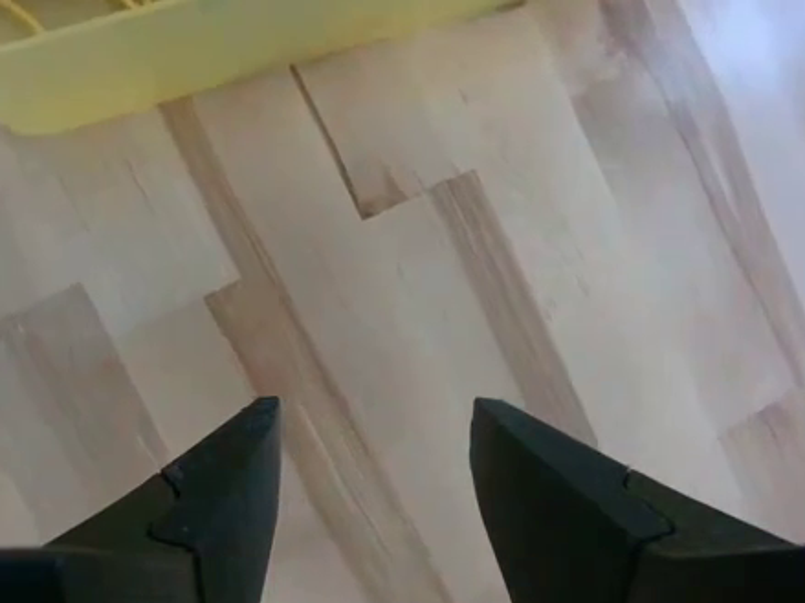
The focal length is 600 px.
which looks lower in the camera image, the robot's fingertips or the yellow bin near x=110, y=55 the robot's fingertips
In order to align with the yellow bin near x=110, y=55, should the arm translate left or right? left
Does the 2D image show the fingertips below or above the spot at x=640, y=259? below
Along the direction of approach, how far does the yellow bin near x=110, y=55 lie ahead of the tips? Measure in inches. 2.1
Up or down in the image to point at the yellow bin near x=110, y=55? up
